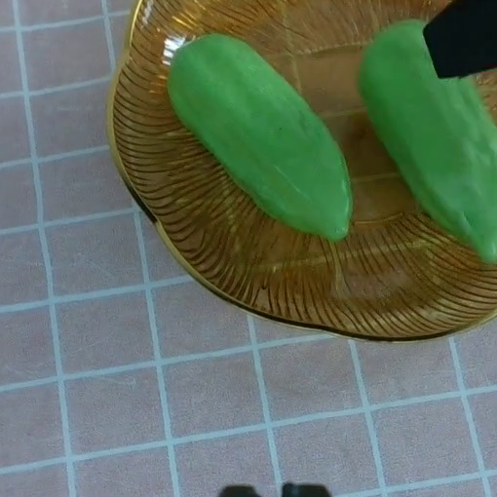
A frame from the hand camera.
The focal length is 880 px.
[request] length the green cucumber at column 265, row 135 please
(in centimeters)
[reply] 12.0 centimetres
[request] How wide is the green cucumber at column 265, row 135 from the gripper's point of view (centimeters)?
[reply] 4.9 centimetres
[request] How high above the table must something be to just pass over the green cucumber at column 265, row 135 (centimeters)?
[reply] 5.1 centimetres
